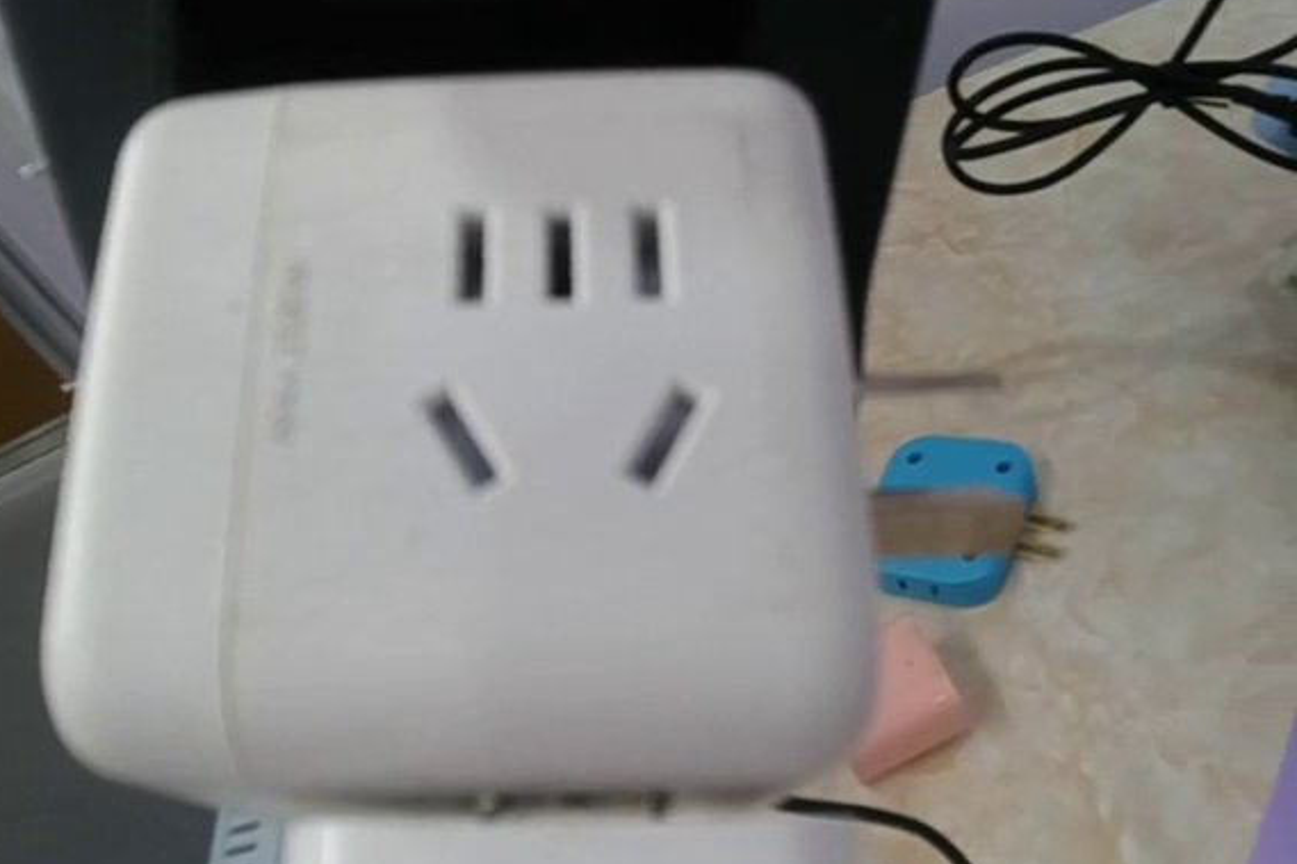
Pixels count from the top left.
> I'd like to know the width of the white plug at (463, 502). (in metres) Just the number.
0.055
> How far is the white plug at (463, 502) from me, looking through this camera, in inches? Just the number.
3.0
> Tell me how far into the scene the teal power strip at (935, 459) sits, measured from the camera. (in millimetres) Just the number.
429
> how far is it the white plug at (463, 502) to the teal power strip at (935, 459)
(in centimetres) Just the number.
38.4
